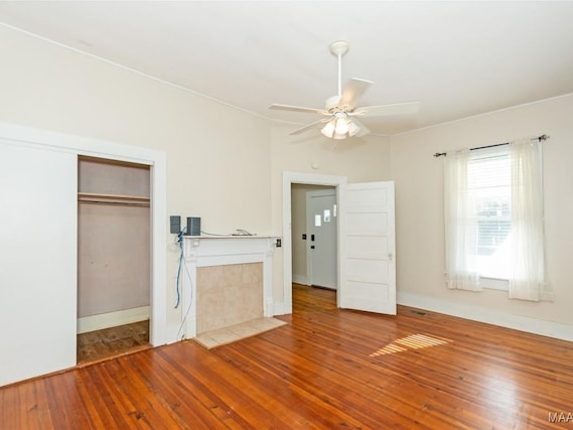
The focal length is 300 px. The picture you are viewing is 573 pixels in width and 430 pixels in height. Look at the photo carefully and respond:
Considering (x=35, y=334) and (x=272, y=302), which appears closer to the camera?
(x=35, y=334)

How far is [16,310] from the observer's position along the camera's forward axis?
8.59ft

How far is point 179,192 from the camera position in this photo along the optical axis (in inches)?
143

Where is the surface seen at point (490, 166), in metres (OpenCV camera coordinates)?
(2.97, -0.70, 4.28)

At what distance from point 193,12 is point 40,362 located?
3.31 m

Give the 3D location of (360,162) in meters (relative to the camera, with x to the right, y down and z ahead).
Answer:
(1.32, -0.93, 5.30)

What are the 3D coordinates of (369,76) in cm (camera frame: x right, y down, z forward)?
(92, -155, 331)

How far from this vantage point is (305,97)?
12.5ft

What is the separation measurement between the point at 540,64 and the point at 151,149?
426 centimetres

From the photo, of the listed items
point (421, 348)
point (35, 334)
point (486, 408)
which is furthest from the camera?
point (421, 348)

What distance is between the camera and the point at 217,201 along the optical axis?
3.98m

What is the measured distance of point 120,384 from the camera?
2624 millimetres

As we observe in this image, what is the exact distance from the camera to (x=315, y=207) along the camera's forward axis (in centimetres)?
688

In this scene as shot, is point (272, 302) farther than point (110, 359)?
Yes

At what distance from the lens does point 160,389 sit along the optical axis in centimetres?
255

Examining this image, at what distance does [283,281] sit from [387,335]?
65.5 inches

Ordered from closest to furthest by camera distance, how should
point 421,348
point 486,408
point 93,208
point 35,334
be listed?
point 486,408
point 35,334
point 421,348
point 93,208

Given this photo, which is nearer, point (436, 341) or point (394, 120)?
point (436, 341)

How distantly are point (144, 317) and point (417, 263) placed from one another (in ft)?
14.8

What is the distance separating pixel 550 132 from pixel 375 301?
3.31m

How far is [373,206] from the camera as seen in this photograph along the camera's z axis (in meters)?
4.78

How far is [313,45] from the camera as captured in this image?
2.75 m

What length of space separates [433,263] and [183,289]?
392cm
